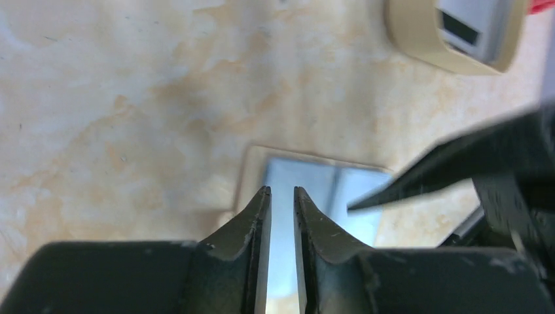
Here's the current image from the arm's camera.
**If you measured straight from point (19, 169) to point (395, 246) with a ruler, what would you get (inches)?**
12.6 in

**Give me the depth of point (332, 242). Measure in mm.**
78 mm

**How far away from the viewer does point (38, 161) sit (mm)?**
115 mm

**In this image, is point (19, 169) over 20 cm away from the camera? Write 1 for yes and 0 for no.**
0

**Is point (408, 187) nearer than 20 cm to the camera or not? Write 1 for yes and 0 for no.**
1

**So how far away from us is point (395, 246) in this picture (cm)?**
31.3 cm

